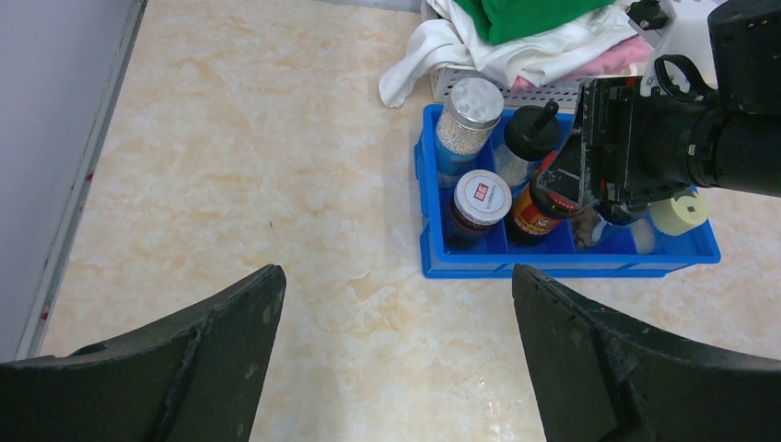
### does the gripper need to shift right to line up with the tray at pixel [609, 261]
Yes

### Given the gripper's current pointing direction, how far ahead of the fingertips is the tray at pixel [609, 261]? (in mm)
166

